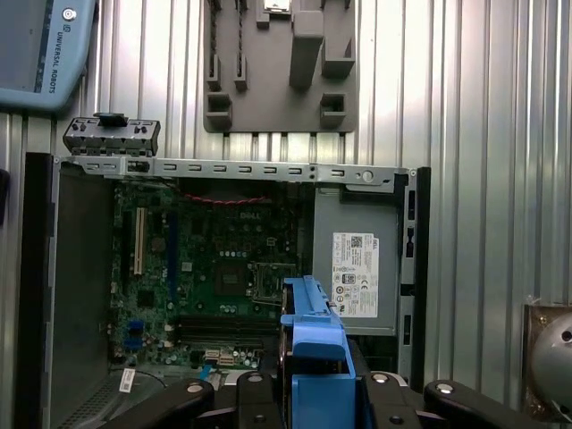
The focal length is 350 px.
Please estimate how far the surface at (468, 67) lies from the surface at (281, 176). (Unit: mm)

357

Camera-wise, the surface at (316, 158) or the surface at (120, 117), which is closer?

surface at (120, 117)

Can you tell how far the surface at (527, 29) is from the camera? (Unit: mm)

487

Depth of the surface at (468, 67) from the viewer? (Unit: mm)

485

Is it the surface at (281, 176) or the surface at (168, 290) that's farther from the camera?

surface at (168, 290)

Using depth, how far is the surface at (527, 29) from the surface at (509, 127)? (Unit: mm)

140

